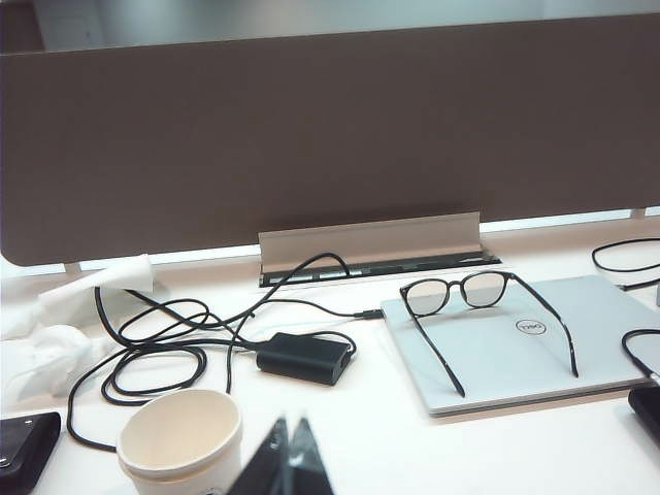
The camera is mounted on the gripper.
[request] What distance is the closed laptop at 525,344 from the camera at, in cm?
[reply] 49.5 centimeters
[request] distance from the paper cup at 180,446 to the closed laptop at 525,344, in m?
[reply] 0.353 meters
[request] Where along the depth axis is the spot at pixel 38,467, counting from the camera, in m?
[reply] 0.385 meters
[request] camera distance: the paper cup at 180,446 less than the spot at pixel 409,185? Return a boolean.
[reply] true
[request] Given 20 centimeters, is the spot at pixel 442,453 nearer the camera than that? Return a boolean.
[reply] false
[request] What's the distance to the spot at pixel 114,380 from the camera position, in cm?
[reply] 50.7 centimeters
